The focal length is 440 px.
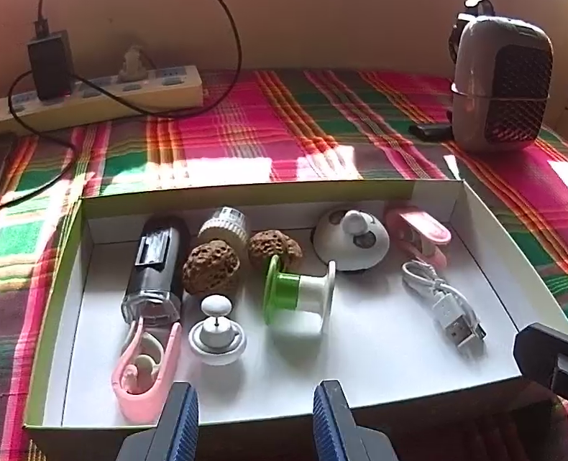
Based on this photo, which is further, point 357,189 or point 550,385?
point 357,189

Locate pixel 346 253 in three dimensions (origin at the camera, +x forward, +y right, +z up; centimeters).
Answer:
(24.2, 3.5, -1.2)

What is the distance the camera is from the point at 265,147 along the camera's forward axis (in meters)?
0.37

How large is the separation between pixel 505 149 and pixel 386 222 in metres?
0.21

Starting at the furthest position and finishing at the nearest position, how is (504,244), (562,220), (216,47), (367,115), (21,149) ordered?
(216,47)
(367,115)
(21,149)
(562,220)
(504,244)

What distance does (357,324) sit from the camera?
0.22m

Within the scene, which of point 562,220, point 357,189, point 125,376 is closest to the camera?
point 125,376

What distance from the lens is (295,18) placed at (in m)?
0.52

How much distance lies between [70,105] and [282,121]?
0.21m

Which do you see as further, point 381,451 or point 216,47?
point 216,47

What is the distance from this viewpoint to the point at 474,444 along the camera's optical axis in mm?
169

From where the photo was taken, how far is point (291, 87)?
50.3cm

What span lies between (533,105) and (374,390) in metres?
0.34

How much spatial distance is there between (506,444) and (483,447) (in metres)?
0.01

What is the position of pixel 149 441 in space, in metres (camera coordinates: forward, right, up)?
(0.086, -0.029, -0.046)

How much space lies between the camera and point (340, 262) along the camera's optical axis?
244 mm

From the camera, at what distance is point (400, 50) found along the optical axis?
1.887ft

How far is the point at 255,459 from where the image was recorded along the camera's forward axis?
0.518 ft

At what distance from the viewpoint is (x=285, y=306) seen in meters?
0.21

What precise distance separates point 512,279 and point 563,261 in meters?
0.09

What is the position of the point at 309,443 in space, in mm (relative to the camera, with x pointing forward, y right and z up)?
(157, 11, -82)

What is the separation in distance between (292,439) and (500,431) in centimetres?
10.2
